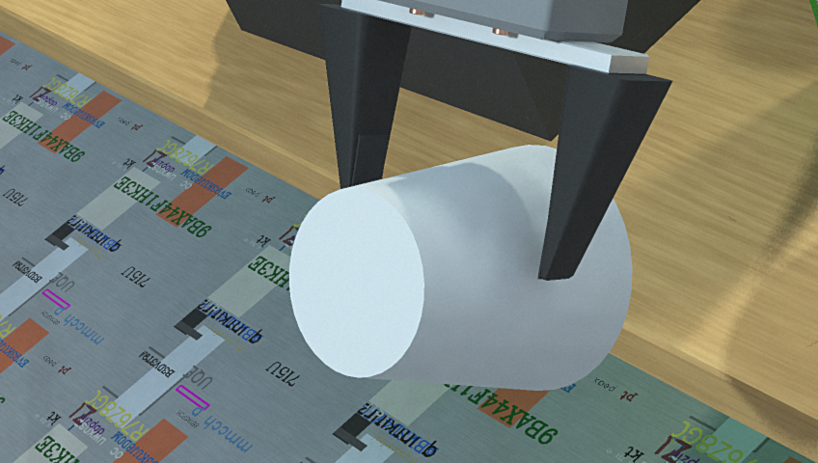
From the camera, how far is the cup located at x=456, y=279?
57.6cm.
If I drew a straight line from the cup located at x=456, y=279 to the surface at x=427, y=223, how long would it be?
1.8cm.
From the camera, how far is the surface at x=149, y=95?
115.1cm.
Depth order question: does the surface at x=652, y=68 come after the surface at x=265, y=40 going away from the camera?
No.
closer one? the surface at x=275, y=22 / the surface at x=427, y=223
The surface at x=427, y=223.
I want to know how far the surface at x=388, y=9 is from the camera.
61.8cm.
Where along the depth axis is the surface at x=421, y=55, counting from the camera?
99.4cm.
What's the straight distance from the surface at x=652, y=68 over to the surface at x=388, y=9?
37.1cm.
